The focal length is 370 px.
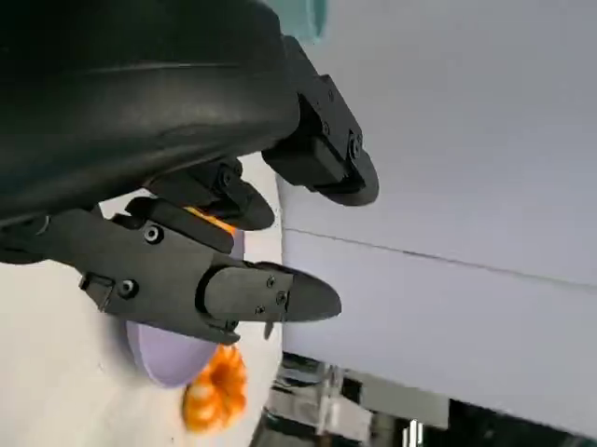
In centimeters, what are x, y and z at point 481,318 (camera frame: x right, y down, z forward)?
(31.9, 16.8, 65.4)

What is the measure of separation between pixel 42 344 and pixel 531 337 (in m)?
0.710

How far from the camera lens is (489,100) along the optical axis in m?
0.495

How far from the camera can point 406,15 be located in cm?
48.0

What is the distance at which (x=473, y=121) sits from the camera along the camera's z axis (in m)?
0.514

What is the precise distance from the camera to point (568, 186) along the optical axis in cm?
51.0

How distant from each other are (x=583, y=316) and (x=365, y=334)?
14.98 inches

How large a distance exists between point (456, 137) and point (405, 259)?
22.8 centimetres

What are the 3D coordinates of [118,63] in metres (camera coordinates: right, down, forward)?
(-0.028, -0.025, 0.055)

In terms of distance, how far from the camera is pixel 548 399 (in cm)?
68.9

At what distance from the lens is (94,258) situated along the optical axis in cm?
8.0

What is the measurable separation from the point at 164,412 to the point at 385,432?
2981mm

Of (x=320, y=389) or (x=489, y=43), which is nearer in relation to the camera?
(x=489, y=43)

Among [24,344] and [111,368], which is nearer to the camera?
[24,344]

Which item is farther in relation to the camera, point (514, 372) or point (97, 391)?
point (514, 372)

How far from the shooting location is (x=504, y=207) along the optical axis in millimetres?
552

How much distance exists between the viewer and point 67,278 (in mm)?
229
